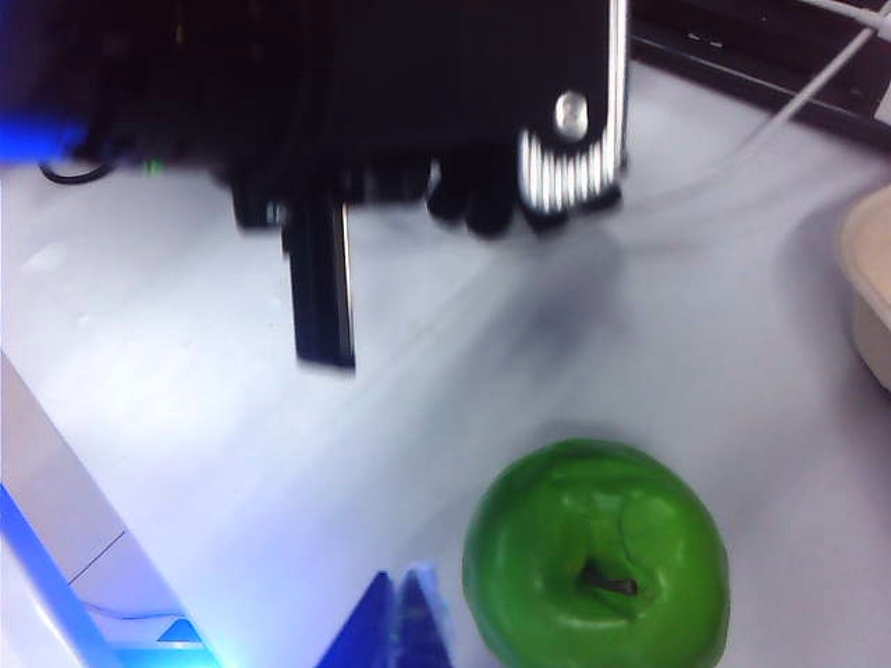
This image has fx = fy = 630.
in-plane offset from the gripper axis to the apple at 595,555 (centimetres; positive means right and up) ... [+4.8, -6.8]
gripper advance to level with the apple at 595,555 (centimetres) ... 6.0
